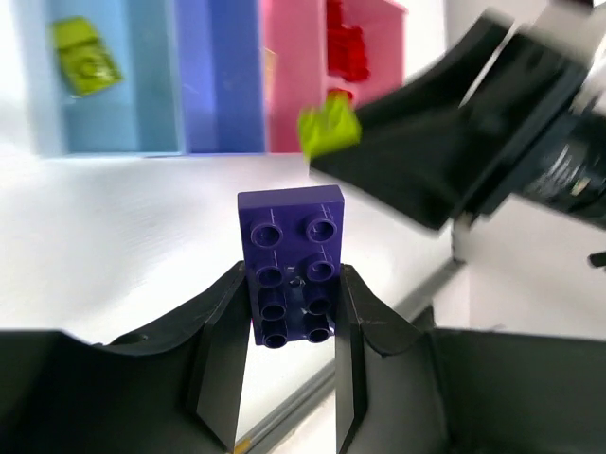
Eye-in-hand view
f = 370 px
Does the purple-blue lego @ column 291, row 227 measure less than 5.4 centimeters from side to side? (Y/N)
Y

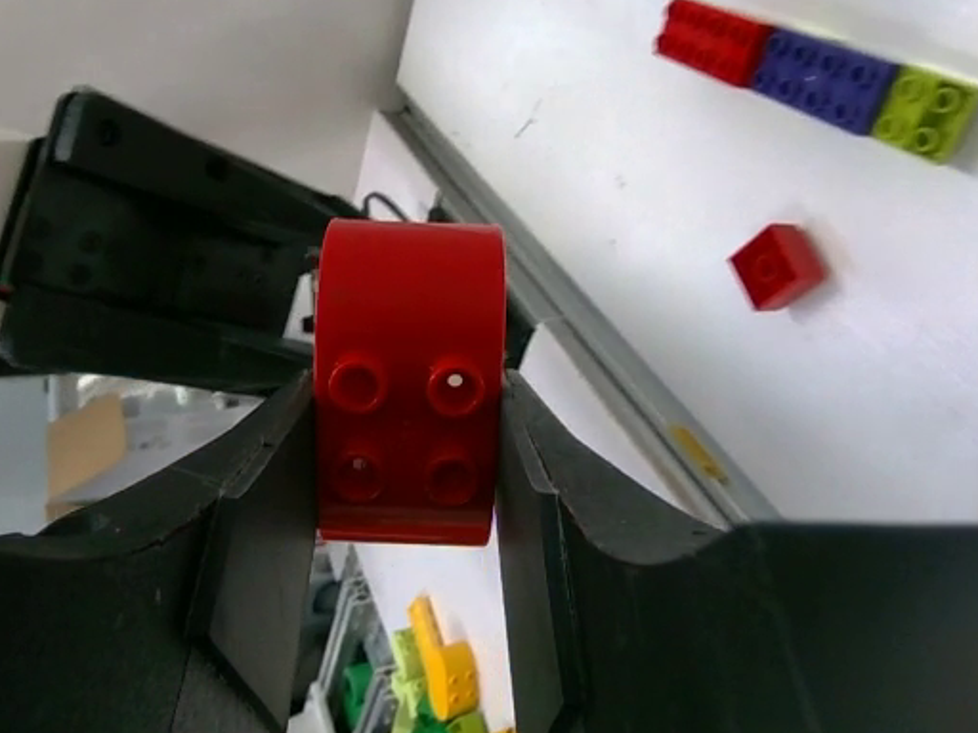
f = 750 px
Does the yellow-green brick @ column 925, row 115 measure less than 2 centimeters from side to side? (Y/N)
N

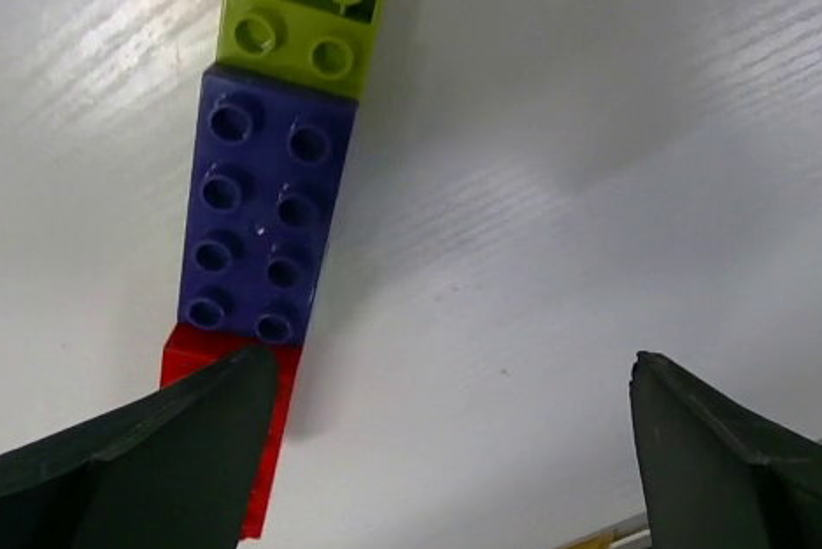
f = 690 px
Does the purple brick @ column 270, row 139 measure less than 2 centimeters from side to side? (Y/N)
N

